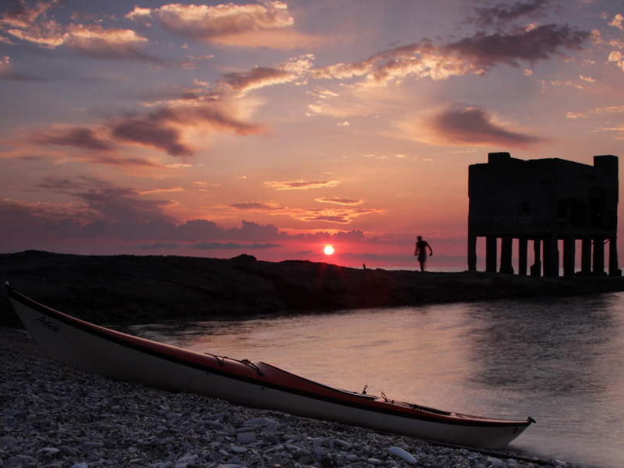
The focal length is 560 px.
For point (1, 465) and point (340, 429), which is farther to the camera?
point (340, 429)

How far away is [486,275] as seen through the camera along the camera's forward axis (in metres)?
32.1

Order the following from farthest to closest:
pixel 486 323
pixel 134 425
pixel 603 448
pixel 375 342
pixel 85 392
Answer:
pixel 486 323
pixel 375 342
pixel 603 448
pixel 85 392
pixel 134 425

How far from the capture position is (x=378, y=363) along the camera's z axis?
12916 millimetres

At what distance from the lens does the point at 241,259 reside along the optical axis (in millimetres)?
26821

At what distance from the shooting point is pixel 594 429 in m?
8.01

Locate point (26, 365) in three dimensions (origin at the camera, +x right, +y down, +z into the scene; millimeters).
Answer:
(-3783, 1743, 7382)

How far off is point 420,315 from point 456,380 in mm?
11160

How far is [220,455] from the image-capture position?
4.41 metres

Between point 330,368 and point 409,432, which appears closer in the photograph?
point 409,432

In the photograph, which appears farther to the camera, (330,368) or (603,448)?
(330,368)

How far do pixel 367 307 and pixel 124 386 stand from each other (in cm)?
1992

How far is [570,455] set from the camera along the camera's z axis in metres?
6.85

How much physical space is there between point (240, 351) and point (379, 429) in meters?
7.59

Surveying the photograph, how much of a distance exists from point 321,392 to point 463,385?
548 centimetres

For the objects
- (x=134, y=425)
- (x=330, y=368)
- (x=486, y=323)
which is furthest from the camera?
(x=486, y=323)

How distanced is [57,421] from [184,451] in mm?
1312

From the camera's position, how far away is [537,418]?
337 inches

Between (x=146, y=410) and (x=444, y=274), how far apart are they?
92.4ft

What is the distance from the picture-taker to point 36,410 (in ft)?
17.1

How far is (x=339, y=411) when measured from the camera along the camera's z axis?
6.44 m

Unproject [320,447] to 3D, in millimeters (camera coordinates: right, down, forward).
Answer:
(74, 1825, 4753)

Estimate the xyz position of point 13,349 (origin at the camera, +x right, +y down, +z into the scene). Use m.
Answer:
(-5.04, 1.96, 9.41)
